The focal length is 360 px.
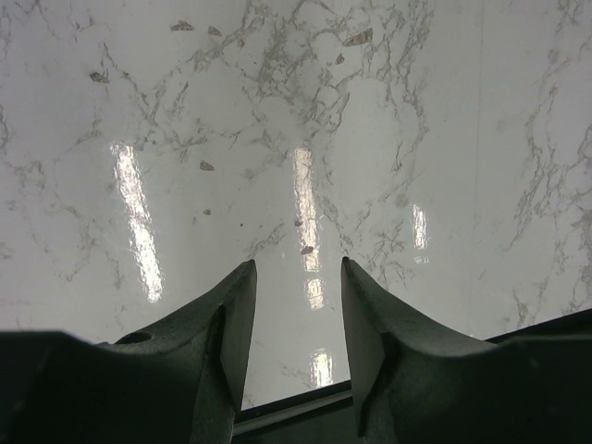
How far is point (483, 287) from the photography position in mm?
369

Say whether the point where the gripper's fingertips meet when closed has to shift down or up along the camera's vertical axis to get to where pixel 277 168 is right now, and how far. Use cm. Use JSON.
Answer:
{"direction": "up", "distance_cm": 6.0}

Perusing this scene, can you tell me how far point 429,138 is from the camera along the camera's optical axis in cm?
30.9

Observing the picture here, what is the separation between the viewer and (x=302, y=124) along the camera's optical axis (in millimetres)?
274

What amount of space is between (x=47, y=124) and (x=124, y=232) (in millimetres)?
83

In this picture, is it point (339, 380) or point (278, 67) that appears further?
point (339, 380)

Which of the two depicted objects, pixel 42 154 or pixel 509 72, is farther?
pixel 509 72

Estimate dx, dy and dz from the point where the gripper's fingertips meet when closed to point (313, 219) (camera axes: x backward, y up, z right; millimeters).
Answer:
(-146, 22, 11)

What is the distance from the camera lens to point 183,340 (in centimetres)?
7.0

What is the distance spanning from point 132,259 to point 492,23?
345 millimetres

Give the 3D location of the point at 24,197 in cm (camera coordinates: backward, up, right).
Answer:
(-23.2, 1.7, -17.9)

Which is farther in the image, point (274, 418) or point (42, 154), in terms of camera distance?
point (274, 418)

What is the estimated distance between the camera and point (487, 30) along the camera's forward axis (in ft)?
0.986

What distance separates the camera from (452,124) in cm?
31.2

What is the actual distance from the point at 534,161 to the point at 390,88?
0.568 feet

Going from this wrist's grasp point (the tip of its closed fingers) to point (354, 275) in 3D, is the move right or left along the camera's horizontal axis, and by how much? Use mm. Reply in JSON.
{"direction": "right", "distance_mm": 20}

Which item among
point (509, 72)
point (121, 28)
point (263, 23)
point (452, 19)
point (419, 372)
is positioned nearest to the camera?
point (419, 372)

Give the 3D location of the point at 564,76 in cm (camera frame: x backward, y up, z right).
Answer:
(-33.5, 13.7, 24.6)

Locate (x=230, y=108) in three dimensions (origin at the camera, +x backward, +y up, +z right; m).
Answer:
(-0.257, 0.081, -0.050)

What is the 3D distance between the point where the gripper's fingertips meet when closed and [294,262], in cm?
15.1

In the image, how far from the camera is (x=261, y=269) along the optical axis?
29.3 cm

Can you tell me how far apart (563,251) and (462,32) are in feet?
0.855

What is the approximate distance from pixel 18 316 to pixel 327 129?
25.8 centimetres

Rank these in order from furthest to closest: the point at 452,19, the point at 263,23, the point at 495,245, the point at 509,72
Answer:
the point at 495,245 → the point at 509,72 → the point at 452,19 → the point at 263,23

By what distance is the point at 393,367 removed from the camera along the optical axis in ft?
0.212

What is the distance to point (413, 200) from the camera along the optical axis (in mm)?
319

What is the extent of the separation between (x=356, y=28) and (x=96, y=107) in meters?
0.191
